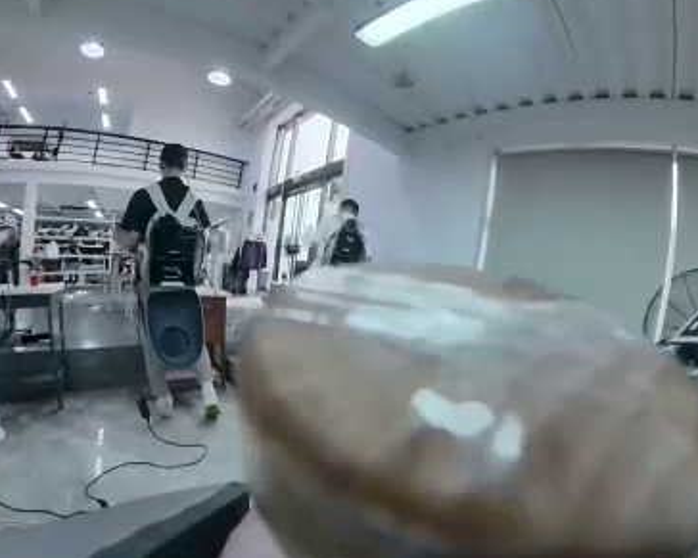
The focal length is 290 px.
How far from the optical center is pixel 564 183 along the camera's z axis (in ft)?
8.23

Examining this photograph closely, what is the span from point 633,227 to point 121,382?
4726 millimetres

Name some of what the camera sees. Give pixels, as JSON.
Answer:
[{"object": "container", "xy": [476, 480]}]

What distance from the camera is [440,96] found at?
2.92 meters

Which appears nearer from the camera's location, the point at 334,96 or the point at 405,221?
the point at 334,96

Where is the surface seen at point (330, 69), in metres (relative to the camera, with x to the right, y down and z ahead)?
(-0.226, -2.165, 2.772)

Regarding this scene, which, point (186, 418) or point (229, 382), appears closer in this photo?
point (186, 418)

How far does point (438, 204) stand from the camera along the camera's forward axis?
355.9cm

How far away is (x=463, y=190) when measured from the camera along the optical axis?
10.821ft

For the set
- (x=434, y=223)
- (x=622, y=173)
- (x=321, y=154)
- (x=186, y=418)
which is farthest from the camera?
(x=321, y=154)

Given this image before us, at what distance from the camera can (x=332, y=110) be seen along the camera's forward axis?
3.13 m

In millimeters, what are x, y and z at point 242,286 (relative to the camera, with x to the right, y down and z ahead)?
(-2905, 158, 7816)

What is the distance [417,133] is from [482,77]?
1481mm

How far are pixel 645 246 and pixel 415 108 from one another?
9.462 ft

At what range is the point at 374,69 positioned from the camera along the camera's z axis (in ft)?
8.77

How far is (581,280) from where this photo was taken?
7.447ft

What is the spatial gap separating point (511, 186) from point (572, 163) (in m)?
0.71

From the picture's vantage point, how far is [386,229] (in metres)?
4.22
